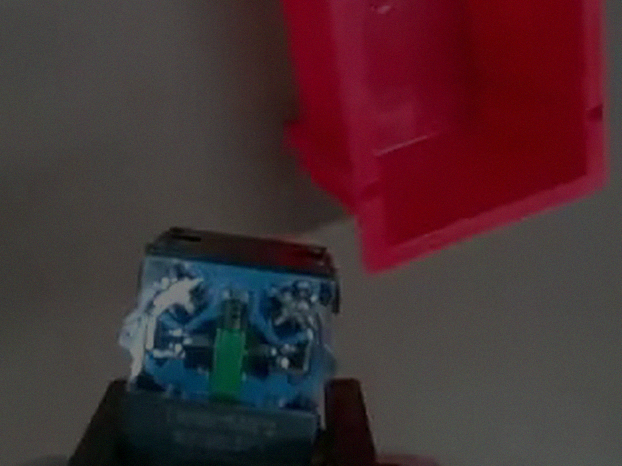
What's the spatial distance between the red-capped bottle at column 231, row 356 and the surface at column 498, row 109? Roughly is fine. 0.26 meters
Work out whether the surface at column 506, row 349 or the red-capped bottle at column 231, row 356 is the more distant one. the surface at column 506, row 349
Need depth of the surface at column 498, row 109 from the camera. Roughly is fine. 0.35 meters
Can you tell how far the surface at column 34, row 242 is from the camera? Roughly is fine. 0.32 meters
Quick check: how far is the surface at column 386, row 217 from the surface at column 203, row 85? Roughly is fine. 0.09 meters
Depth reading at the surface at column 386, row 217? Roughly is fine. 0.31 meters
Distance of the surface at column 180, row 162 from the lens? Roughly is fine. 0.33 meters
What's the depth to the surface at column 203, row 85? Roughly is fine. 0.32 meters
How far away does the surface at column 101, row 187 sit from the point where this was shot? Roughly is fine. 0.32 meters
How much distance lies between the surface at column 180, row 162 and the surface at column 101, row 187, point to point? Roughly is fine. 0.03 meters
